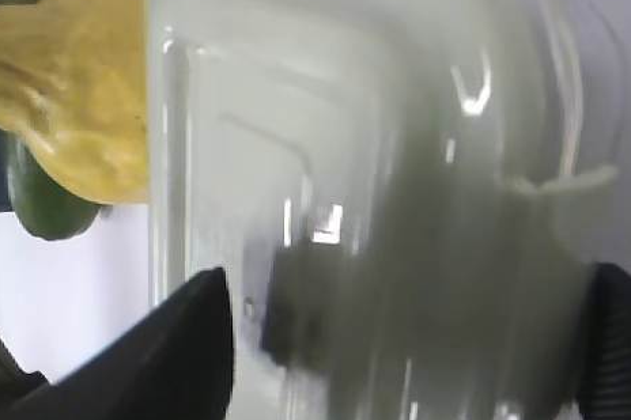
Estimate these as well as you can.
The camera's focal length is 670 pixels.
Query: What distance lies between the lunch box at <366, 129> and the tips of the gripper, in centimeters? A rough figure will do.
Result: 4 centimeters
